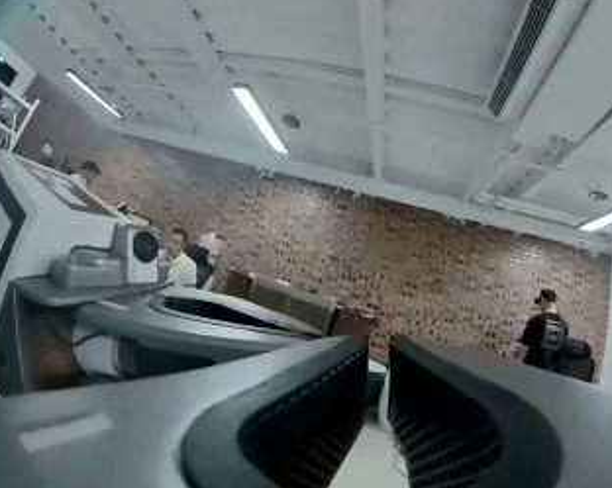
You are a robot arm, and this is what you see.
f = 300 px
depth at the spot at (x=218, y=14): 7.1 feet
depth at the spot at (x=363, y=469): 6.2 feet
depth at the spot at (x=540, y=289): 9.9 feet
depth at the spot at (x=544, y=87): 4.0 feet
